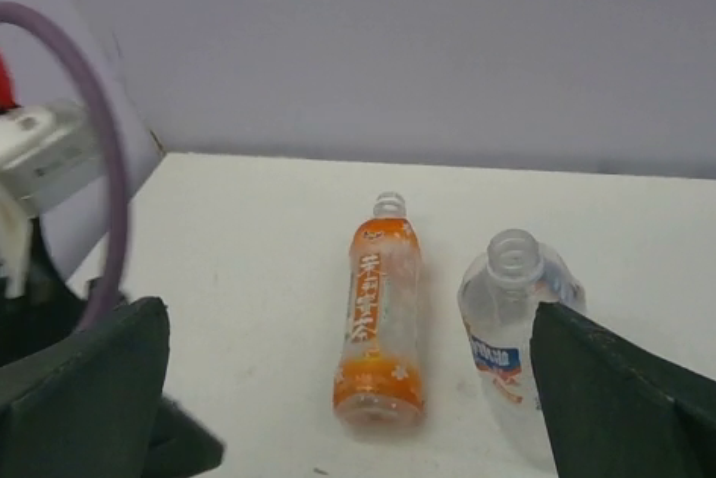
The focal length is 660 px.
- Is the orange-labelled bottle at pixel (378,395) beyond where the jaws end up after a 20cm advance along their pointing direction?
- No.
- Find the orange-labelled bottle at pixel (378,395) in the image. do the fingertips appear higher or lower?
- In the image, the fingertips appear higher than the orange-labelled bottle at pixel (378,395).
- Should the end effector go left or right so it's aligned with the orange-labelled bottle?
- For the orange-labelled bottle, it's right.
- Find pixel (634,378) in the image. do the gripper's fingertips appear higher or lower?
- In the image, the gripper's fingertips appear higher than pixel (634,378).
